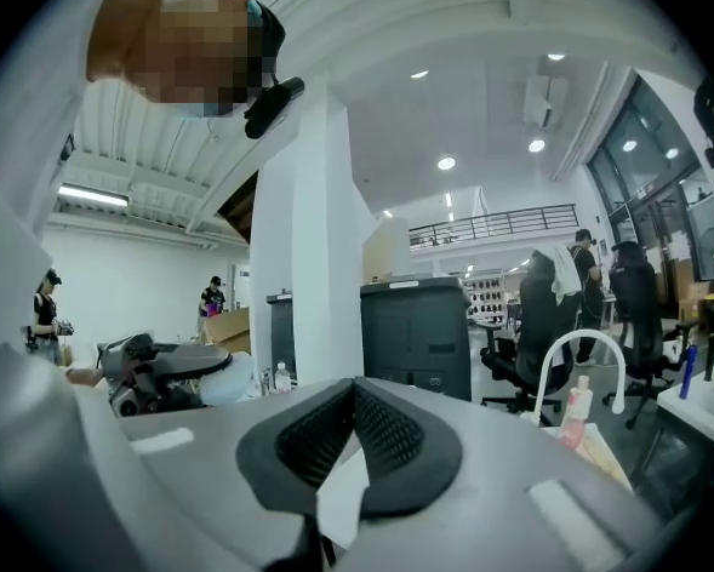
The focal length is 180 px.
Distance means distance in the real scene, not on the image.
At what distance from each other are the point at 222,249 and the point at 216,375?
14.577 feet

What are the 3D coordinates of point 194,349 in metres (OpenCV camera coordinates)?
(-0.164, 0.064, 0.142)

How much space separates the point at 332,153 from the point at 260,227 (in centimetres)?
96.7

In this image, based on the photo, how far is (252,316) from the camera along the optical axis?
1.336m

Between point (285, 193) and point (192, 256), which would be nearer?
point (285, 193)

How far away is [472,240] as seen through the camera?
4983 mm

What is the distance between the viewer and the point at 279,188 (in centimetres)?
157.6

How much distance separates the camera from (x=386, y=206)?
6.151m

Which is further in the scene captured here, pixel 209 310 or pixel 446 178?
pixel 446 178

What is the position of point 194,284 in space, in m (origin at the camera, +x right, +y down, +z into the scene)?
(-3.226, -0.043, 2.926)

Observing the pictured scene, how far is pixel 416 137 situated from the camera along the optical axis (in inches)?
147.65

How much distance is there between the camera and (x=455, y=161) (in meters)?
4.333

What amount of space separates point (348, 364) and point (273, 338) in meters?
0.763

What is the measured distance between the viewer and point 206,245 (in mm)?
2976

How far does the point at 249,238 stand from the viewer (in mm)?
2733

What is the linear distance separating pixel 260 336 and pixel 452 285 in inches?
54.02

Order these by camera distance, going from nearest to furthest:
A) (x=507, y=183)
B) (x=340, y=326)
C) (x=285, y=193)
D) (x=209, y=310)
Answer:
(x=340, y=326) < (x=285, y=193) < (x=209, y=310) < (x=507, y=183)

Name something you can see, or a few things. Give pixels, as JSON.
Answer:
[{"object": "white faucet", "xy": [620, 404]}, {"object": "pink bottle", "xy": [577, 412]}]
